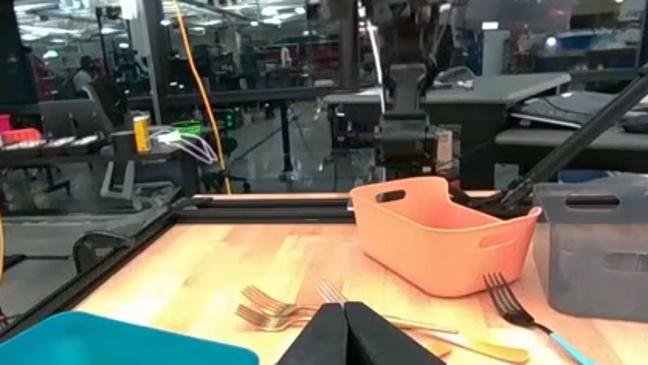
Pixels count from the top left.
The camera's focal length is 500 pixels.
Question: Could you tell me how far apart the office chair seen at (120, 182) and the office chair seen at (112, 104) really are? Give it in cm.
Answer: 49.4 centimetres

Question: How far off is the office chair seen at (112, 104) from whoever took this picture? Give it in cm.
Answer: 313.7 centimetres

